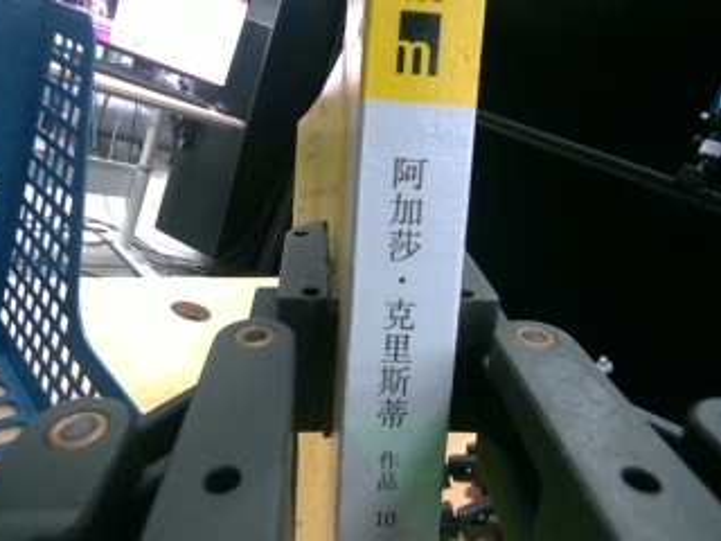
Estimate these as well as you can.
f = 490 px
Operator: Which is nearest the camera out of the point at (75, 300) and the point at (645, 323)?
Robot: the point at (75, 300)
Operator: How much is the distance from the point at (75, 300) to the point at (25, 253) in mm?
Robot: 92 millimetres
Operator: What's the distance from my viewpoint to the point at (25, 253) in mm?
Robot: 355 millimetres
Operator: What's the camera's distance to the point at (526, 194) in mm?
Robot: 1323 millimetres
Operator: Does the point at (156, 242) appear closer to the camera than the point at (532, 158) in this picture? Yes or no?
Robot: no
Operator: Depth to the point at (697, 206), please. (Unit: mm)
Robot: 1090 millimetres
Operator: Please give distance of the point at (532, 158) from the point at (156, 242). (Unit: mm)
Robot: 1691 millimetres
